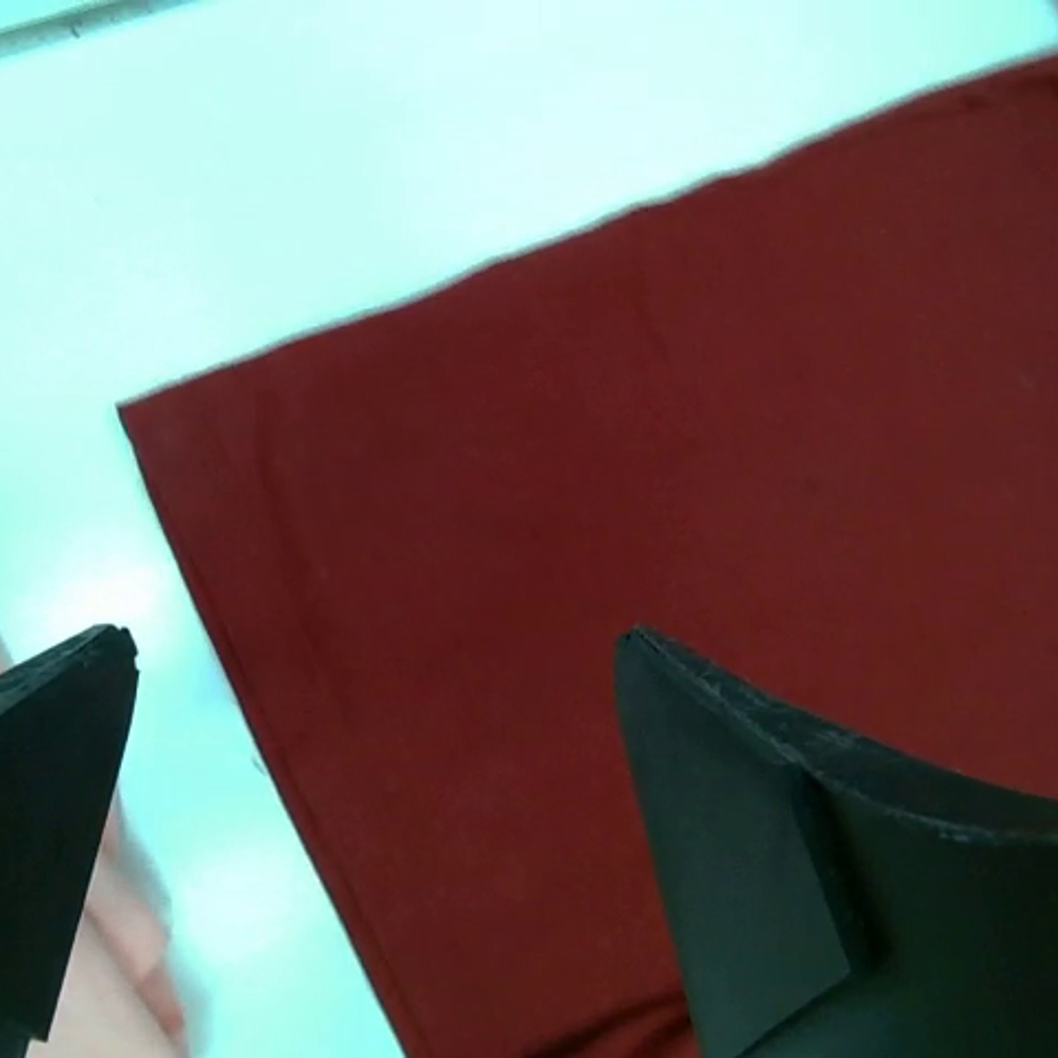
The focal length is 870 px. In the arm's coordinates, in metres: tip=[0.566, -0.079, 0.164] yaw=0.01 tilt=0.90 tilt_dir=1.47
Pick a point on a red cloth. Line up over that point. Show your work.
Red cloth: pixel (781, 419)
Spot straight below the gripper: (333, 591)
Offset right in the picture ≈ 0.163 m
Offset up in the picture ≈ 0.060 m
Picture right, in the arm's axes = (cos(yaw), sin(yaw)) = (cos(0.01), sin(0.01)) = (1.000, 0.010)
Picture up, in the arm's axes = (-sin(yaw), cos(yaw)) = (-0.010, 1.000)
Move = offset right * picture right + offset up * picture up = 0.163 * (1.000, 0.010) + 0.060 * (-0.010, 1.000) = (0.162, 0.062) m
New position = tip + move = (0.566, -0.079) + (0.162, 0.062) = (0.728, -0.017) m
Length of the move = sqrt(0.162^2 + 0.062^2) = 0.173 m
Already lined up (within 0.02 m)? 0.173 >= 0.02, so no
